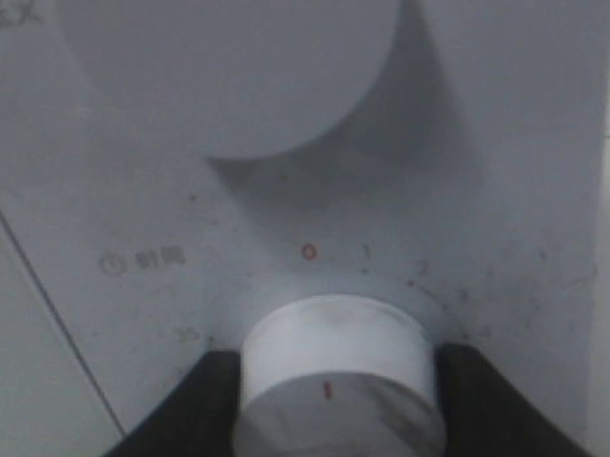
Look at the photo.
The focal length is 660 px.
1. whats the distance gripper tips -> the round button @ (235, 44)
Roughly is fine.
7 cm
